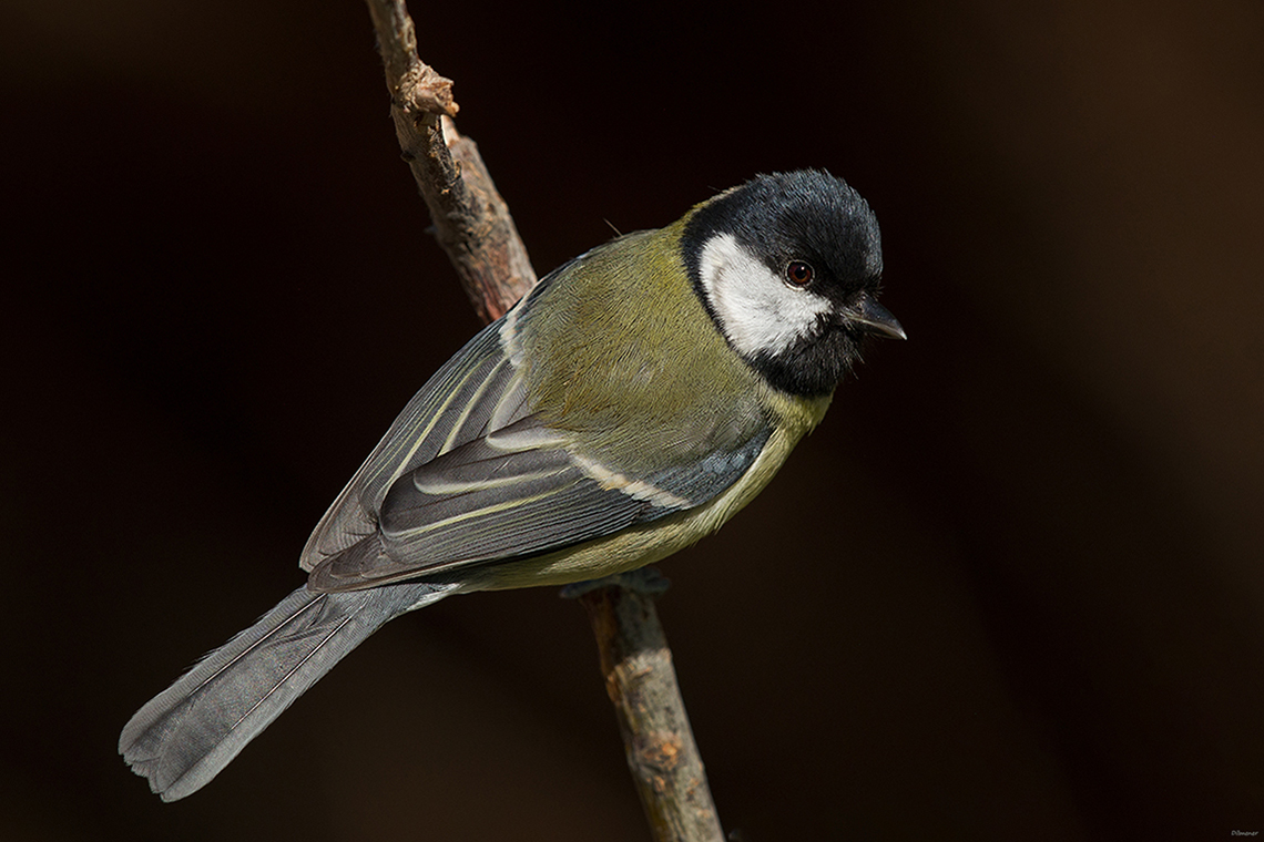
Operator: Edge to edge, how wide is the great tit?
Robot: Around 0.040m across.
Operator: How long is the great tit?
Robot: About 0.130m, I think.
Operator: How far does the great tit lie from the point of view of this shot?
Robot: It's about 0.167m away.
